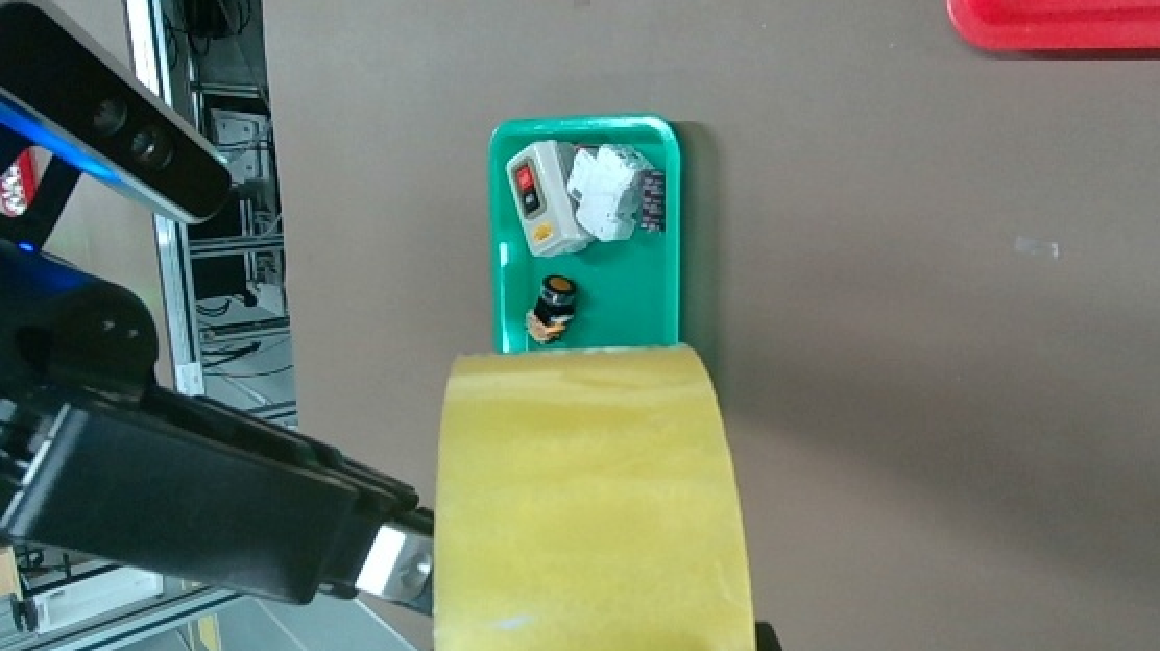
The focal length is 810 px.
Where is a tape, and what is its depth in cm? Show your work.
Position in the image: (595, 631)
Edge pixels: (437, 614), (750, 605)
Size in the image = √((750 - 437)² + (614 - 605)²) = 313 px
Actual size ≈ 4.9 cm
Distance = focal length · actual size / size in the image = 810 · 4.9 / 313 = 12.7 cm
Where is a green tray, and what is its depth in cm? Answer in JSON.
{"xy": [629, 280], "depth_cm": 76.6}
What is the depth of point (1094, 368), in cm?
51.2
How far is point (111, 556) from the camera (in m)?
0.171
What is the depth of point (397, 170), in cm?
101.9
